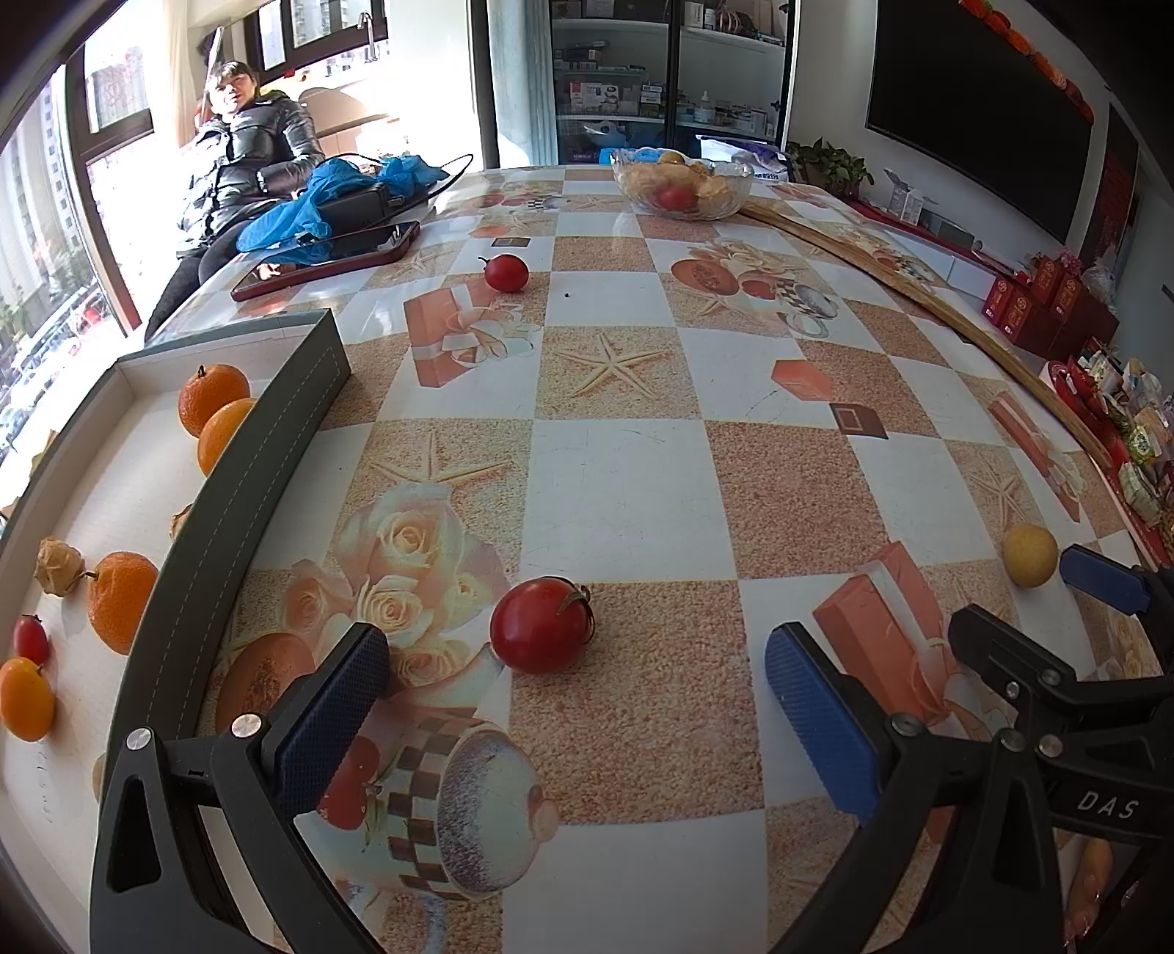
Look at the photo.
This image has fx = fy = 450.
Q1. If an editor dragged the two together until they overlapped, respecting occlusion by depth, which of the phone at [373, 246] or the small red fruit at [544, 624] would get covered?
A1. the phone

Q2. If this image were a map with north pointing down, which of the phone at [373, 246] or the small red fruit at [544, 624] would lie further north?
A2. the small red fruit

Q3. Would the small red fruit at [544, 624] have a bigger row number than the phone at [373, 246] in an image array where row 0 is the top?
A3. yes

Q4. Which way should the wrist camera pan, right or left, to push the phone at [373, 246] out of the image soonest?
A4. right

